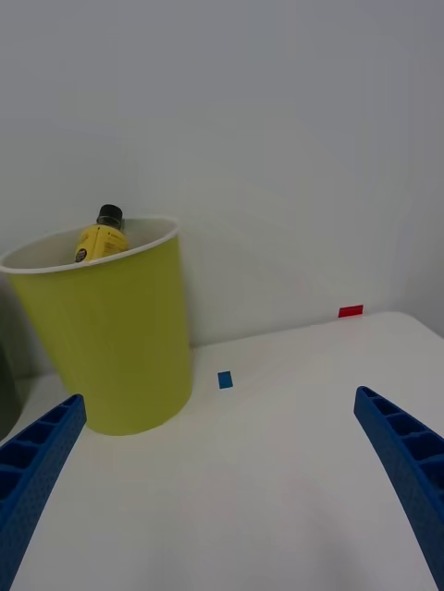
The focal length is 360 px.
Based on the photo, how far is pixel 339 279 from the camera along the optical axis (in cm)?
60.6

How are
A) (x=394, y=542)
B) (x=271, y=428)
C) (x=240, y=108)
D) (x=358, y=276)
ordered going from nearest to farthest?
(x=394, y=542) → (x=271, y=428) → (x=240, y=108) → (x=358, y=276)

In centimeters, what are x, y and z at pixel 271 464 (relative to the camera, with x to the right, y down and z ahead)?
(5.3, 17.7, 37.8)

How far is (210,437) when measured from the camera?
424 mm

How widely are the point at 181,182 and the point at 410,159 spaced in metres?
0.34

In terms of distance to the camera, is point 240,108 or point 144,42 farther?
point 240,108

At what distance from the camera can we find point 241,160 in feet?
1.64

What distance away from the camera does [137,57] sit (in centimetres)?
43.0

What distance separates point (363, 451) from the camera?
37.8 centimetres

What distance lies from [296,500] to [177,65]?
502 millimetres

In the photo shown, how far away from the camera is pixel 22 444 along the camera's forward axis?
115mm

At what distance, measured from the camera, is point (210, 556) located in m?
0.30

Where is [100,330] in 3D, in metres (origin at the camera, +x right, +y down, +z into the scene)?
(-0.123, 0.035, 0.370)

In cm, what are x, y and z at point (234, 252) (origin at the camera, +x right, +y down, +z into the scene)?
(2.1, -6.7, 55.9)

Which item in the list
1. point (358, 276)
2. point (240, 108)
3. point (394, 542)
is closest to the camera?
point (394, 542)

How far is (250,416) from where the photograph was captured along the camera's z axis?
447 millimetres

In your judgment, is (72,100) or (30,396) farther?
(30,396)

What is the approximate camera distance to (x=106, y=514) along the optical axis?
34.9cm

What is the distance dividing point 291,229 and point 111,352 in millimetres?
325

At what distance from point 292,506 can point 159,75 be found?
0.50 meters

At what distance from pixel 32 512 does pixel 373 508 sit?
0.32 metres

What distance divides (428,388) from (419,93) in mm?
397

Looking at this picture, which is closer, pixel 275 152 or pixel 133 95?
pixel 133 95
